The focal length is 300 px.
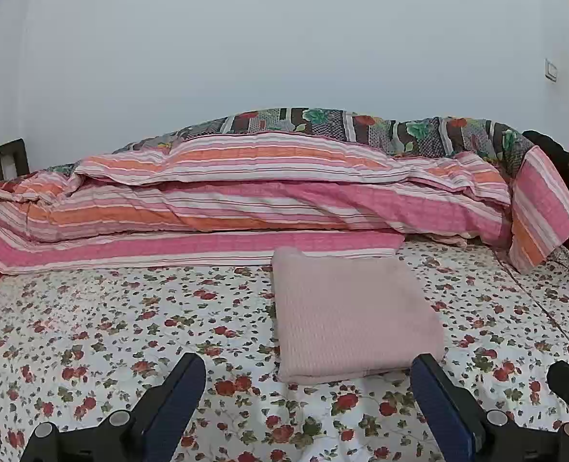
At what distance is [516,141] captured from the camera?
55.6 centimetres

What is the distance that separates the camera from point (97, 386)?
10.53 inches

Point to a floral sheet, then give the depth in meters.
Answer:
(71, 329), 0.361 meters

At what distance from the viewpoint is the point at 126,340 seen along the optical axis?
1.146 feet

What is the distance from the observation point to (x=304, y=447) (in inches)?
8.80

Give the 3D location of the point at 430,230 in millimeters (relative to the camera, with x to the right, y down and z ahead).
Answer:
(323, -10, 606)

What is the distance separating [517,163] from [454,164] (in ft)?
0.572

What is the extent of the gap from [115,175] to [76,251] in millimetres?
200

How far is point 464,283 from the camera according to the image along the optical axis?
480mm

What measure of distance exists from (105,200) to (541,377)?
869 mm

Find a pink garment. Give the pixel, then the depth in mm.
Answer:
(351, 314), 340 mm

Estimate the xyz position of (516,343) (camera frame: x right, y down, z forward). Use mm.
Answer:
(330, 147, 305)

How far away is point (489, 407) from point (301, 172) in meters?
0.516

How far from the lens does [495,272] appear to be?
51.7cm

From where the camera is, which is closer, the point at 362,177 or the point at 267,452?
the point at 267,452

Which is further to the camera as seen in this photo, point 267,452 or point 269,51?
point 269,51

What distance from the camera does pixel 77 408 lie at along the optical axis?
23.6 cm

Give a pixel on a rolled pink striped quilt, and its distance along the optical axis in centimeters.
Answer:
(240, 203), 60.0 centimeters

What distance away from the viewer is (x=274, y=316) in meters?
0.414

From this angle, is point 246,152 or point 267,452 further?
point 246,152
